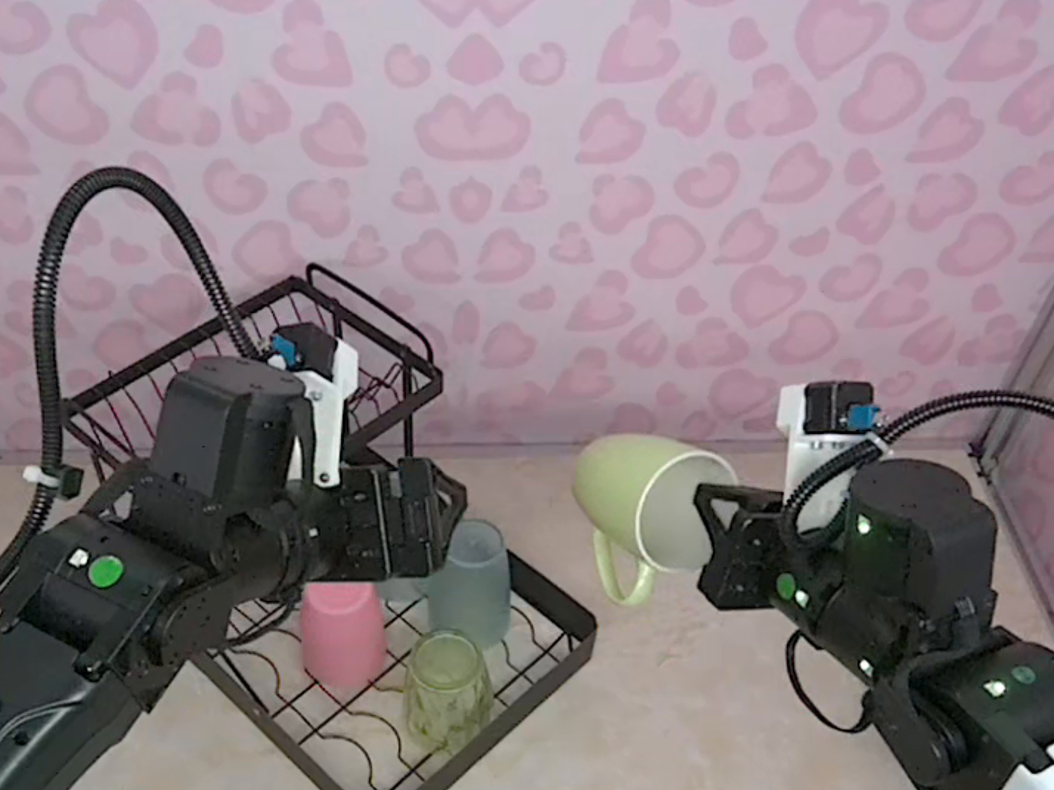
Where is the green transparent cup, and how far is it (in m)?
(449, 696), 0.919 m
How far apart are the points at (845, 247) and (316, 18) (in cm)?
54.4
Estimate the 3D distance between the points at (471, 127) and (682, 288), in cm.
27.7
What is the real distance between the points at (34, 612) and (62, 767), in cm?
6.7
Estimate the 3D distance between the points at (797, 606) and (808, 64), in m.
0.553
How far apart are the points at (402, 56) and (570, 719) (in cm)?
59.8
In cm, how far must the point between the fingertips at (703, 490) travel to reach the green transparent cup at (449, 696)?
28.3
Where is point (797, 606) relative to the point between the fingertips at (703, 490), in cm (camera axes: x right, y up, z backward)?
2.3, -7.3, 11.9
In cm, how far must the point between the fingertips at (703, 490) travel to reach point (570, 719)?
32.3
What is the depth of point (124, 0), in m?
0.898
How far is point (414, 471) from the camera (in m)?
0.621
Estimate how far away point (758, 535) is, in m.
0.658
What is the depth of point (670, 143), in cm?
99.2
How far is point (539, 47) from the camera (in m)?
0.932
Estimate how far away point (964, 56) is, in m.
0.930
